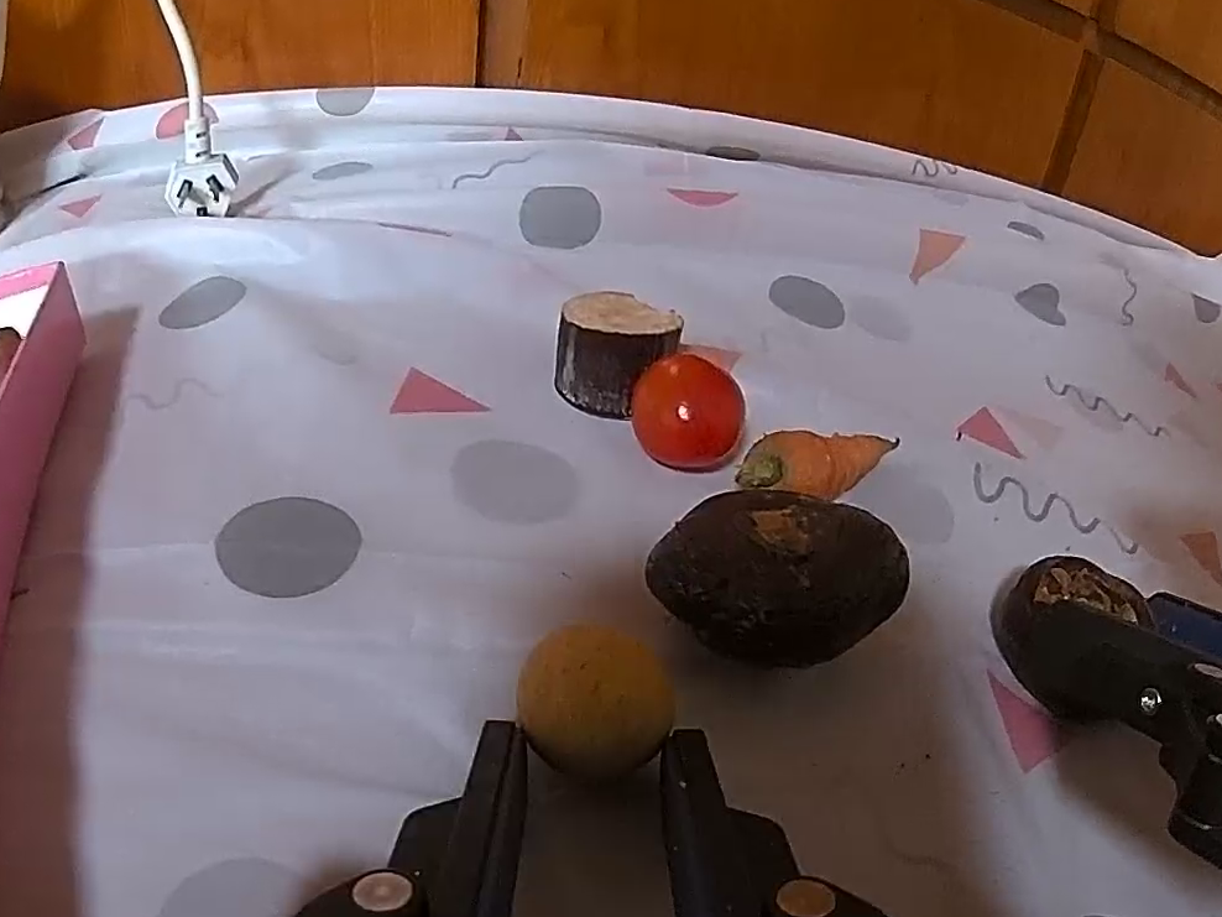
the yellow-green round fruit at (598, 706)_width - 2.3 centimeters
